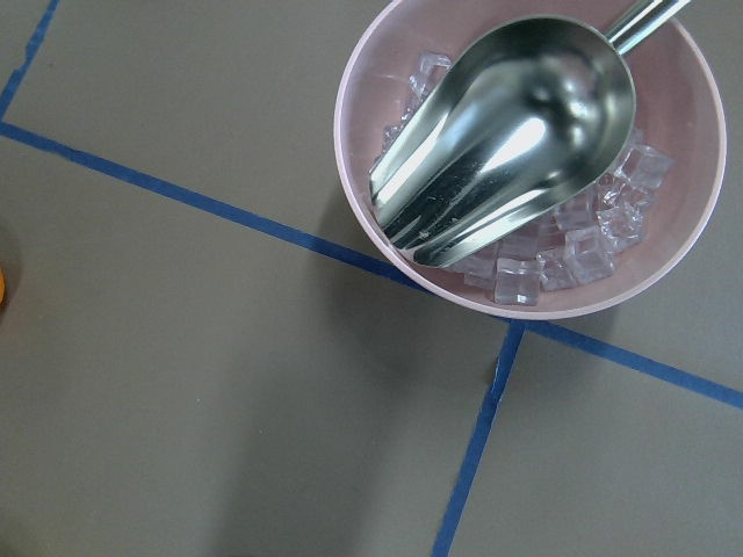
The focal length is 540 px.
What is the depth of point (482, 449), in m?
0.341
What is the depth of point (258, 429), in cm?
34.8
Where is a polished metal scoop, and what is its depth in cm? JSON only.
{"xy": [527, 118], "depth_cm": 29.1}
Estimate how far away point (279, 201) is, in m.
0.373
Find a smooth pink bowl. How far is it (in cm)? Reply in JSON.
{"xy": [679, 107], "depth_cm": 30.0}
